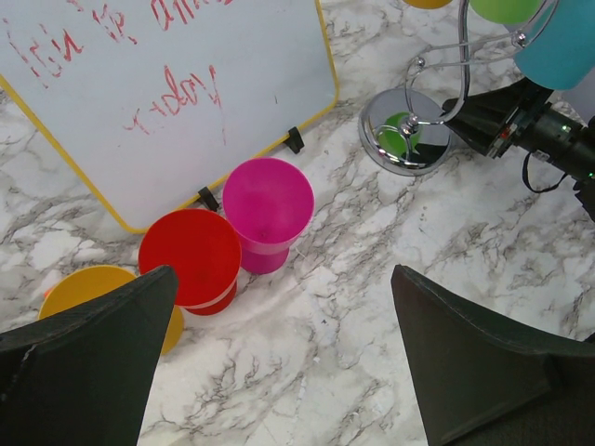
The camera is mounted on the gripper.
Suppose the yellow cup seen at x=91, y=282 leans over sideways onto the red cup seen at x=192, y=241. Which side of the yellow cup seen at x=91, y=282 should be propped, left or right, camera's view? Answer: right
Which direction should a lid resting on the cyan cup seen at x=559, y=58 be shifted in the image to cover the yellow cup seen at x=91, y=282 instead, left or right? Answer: left
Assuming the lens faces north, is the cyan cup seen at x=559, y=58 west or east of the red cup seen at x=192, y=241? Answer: east
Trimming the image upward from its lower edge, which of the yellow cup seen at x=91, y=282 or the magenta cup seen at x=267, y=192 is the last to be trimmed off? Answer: the magenta cup
